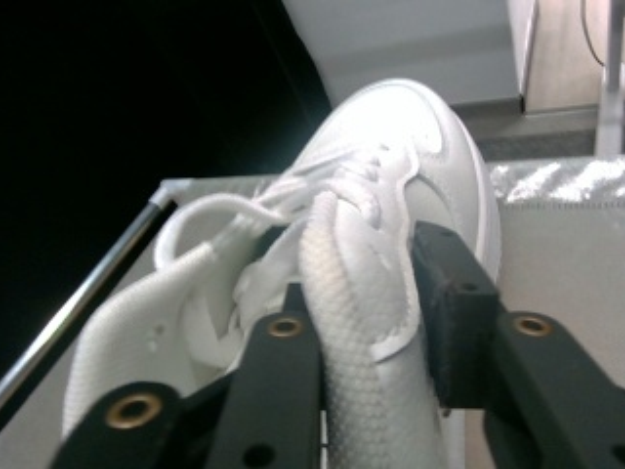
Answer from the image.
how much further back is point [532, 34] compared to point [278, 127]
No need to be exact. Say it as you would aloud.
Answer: one foot
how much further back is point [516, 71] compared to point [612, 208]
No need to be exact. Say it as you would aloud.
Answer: four feet
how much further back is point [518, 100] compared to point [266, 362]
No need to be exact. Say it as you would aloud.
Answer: five feet
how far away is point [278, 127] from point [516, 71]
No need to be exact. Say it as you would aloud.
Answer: three feet
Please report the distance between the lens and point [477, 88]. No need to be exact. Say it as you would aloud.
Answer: five feet
